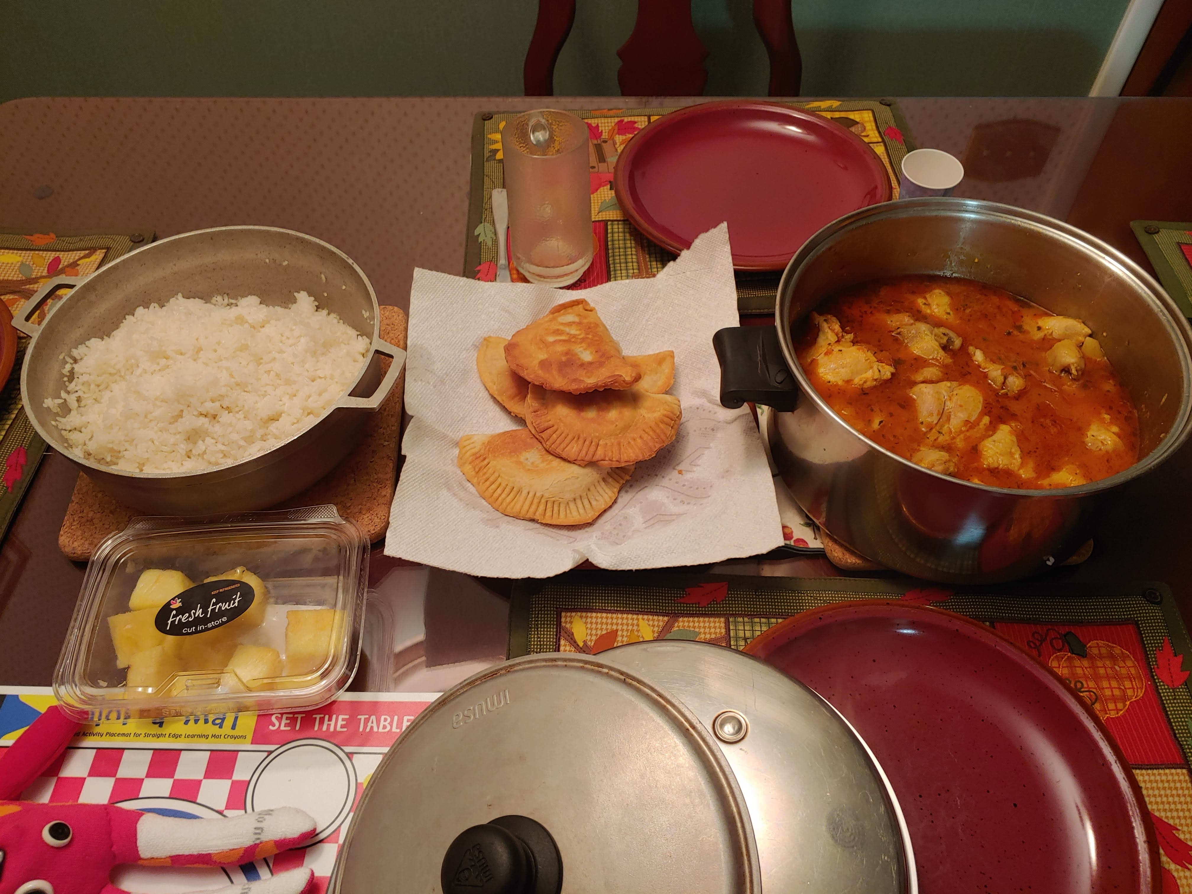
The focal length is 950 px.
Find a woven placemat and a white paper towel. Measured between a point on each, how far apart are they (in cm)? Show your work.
Woven placemat: at (607, 210), depth ≈ 87.6 cm
White paper towel: at (660, 489), depth ≈ 66.8 cm
Offset in the image plane ≈ 25.2 cm
Depth offset = 87.6 - 66.8 = 20.8 cm
Distance = √(offset in the image plane² + depth offset²) = √(25.2² + 20.8²) = 32.7 cm
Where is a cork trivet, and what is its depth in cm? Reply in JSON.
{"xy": [335, 488], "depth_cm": 68.0}
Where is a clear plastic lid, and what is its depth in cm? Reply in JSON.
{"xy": [218, 615], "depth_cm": 58.5}
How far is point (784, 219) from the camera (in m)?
0.846
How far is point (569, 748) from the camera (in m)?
0.431
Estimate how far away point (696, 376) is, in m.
0.728
